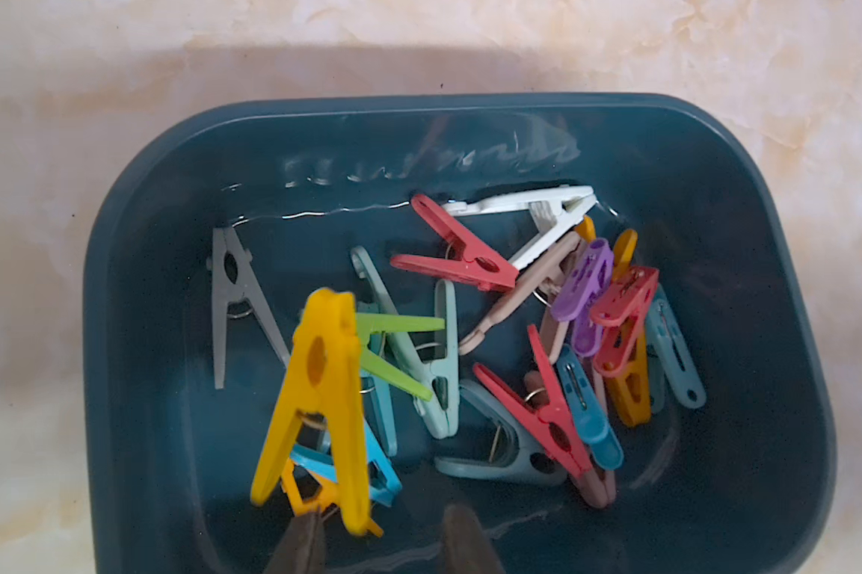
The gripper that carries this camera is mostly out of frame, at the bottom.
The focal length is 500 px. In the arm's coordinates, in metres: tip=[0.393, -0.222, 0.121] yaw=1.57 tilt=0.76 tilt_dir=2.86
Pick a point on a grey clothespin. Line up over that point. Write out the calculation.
Grey clothespin: pixel (228, 261)
Going straight down, the gripper lands at: (350, 524)
Offset right in the image ≈ -0.033 m
Offset up in the image ≈ 0.073 m
Image right, in the arm's axes = (cos(yaw), sin(yaw)) = (cos(1.57), sin(1.57)) = (0.001, 1.000)
Image up, in the arm's axes = (-sin(yaw), cos(yaw)) = (-1.000, 0.001)
Move = offset right · image right + offset up · image up = -0.033 · (0.001, 1.000) + 0.073 · (-1.000, 0.001) = (-0.073, -0.033) m
Target = tip + move = (0.393, -0.222) + (-0.073, -0.033) = (0.320, -0.255) m
Length of the move = √((-0.073)² + (-0.033)²) = 0.080 m
Lined up to begin with (within 0.02 m)? 0.080 ≥ 0.02, so no
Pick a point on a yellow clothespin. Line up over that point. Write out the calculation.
Yellow clothespin: pixel (318, 388)
Going straight down, the gripper lands at: (350, 524)
Offset right in the image ≈ -0.008 m
Offset up in the image ≈ 0.028 m
Image right, in the arm's axes = (cos(yaw), sin(yaw)) = (cos(1.57), sin(1.57)) = (0.001, 1.000)
Image up, in the arm's axes = (-sin(yaw), cos(yaw)) = (-1.000, 0.001)
Move = offset right · image right + offset up · image up = -0.008 · (0.001, 1.000) + 0.028 · (-1.000, 0.001) = (-0.028, -0.008) m
Target = tip + move = (0.393, -0.222) + (-0.028, -0.008) = (0.365, -0.230) m
Length of the move = √((-0.028)² + (-0.008)²) = 0.029 m
Lined up to begin with (within 0.02 m)? 0.029 ≥ 0.02, so no
